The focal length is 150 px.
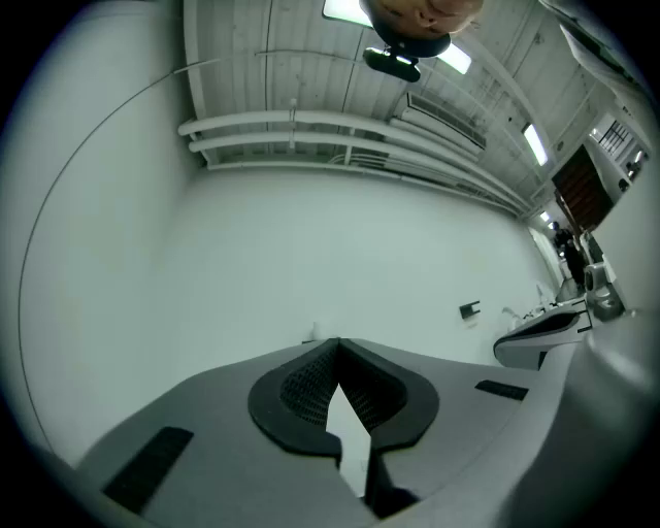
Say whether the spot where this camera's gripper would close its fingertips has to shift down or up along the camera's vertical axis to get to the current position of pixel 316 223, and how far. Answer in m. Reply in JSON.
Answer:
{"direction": "up", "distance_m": 0.348}

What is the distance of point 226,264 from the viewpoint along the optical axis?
0.820 meters

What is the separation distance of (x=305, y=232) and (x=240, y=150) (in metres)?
1.181

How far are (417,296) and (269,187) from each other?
1382mm

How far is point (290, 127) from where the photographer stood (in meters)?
1.044

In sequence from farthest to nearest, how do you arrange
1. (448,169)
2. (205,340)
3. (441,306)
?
1. (448,169)
2. (441,306)
3. (205,340)

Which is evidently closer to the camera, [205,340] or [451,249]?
[205,340]

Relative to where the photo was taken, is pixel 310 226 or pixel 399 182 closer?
pixel 310 226

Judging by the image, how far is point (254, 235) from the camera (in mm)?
932

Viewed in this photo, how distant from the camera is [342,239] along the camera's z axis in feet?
3.380

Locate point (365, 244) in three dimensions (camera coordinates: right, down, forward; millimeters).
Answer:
(237, -142, 1044)

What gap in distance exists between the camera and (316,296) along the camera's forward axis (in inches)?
32.79

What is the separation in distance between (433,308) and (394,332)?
35.7 cm

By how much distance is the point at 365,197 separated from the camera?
4.187 ft

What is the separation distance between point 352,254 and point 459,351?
40.17 inches

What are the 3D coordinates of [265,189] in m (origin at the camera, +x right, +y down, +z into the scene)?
(-0.530, -0.620, 1.134)

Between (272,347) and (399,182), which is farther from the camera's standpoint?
(399,182)

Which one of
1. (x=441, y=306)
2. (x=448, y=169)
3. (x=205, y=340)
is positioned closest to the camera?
(x=205, y=340)

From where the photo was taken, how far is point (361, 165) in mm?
1415

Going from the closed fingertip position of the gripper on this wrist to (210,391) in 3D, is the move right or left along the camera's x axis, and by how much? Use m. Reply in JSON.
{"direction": "left", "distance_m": 0.058}

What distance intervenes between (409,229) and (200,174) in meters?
2.019

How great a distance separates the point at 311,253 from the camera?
0.944 meters

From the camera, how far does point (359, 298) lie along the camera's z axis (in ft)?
2.856

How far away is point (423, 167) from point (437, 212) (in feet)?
1.802

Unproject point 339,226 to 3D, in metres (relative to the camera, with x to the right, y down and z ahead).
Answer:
(0.062, -0.278, 1.078)

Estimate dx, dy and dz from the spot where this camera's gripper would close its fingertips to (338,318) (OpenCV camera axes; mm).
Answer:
(34, 226, 692)

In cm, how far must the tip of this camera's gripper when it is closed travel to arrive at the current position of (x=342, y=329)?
72.8
